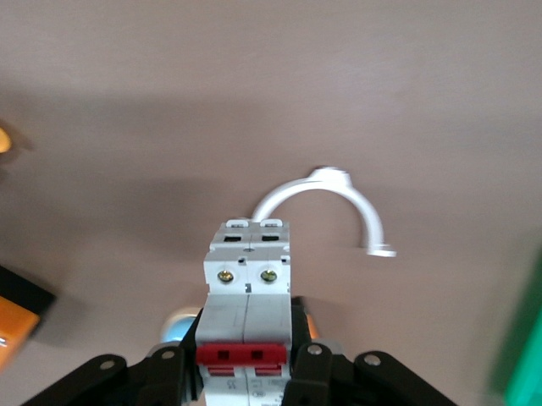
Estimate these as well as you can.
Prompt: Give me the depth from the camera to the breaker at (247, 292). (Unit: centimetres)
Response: roughly 13.9 cm

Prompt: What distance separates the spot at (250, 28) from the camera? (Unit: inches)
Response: roughly 10.6 in

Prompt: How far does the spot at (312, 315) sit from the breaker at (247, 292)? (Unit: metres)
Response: roughly 0.243 m

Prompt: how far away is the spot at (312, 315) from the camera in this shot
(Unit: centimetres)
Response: roughly 36.0 cm

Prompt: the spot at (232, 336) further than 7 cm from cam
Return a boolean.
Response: true

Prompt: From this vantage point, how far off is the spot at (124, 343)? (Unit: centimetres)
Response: roughly 36.9 cm

